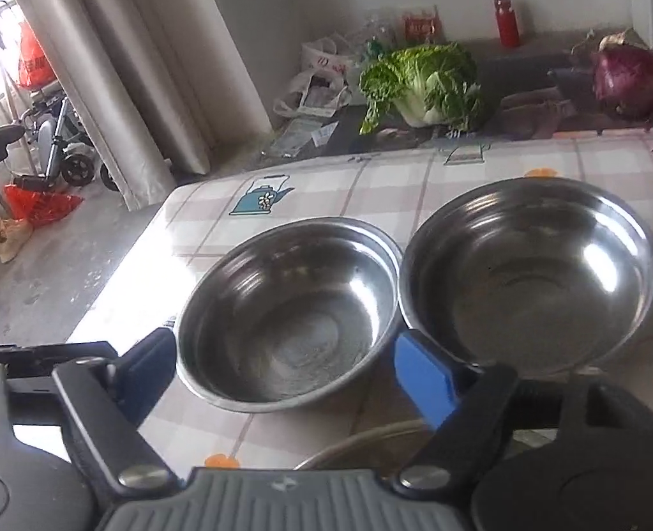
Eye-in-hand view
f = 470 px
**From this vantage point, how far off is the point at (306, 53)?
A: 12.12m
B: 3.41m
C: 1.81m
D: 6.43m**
C: 1.81m

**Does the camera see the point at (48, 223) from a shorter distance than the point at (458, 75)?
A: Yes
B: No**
B: No

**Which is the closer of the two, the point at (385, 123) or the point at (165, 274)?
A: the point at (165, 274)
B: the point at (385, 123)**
A: the point at (165, 274)

